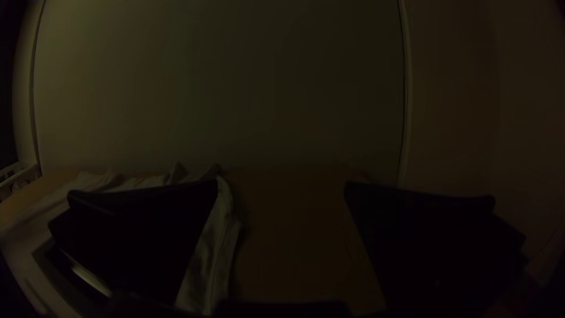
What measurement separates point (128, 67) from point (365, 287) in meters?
0.765

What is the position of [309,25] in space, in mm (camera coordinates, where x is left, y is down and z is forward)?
(-83, -327, 539)

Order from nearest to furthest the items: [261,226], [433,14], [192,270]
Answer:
[192,270] → [261,226] → [433,14]

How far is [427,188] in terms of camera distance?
0.594 metres

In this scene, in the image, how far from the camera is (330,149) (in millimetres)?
628

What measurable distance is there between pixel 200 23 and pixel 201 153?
1.276ft

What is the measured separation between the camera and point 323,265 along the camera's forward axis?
8.45 inches

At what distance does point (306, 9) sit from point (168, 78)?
46.1 cm

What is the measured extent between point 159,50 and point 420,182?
100.7 centimetres

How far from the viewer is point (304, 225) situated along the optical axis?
306mm

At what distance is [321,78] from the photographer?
57.8 cm

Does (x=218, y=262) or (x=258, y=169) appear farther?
(x=258, y=169)

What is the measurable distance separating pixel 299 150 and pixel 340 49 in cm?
34.0

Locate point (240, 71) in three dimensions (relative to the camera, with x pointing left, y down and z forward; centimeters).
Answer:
(11.5, -17.6, 54.1)

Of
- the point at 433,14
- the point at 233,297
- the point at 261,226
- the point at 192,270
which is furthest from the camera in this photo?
the point at 433,14

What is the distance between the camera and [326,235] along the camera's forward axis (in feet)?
0.900

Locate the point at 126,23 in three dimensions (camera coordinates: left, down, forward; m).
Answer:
(0.505, -0.364, 0.439)

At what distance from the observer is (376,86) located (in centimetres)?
61.0

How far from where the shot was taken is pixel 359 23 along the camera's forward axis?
55.8 centimetres

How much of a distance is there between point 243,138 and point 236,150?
41mm

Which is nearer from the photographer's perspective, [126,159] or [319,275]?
[319,275]

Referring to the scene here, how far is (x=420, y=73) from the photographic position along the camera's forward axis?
0.574m
